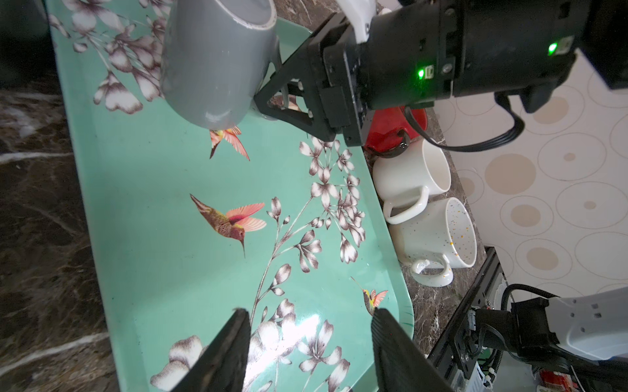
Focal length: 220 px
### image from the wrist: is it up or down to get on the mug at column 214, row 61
Up

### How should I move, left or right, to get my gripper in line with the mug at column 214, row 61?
Left

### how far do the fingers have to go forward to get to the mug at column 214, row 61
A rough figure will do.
Approx. 118 millimeters

